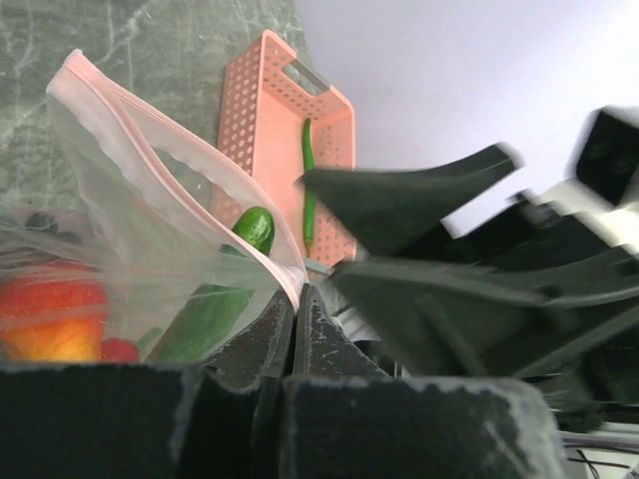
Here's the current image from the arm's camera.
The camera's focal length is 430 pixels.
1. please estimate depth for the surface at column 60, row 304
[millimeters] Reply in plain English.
From where the picture was taken, the surface at column 60, row 304 is about 333 mm away.
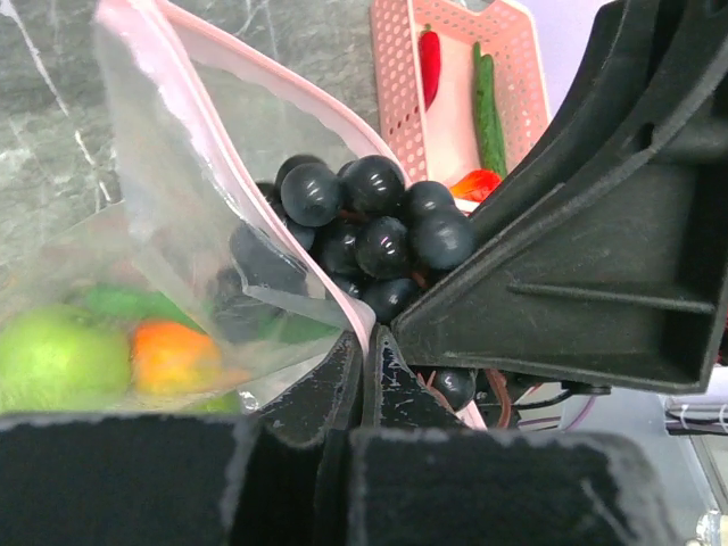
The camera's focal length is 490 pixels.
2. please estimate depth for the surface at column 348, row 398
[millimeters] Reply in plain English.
From where the picture was taken, the surface at column 348, row 398 is about 89 mm away.
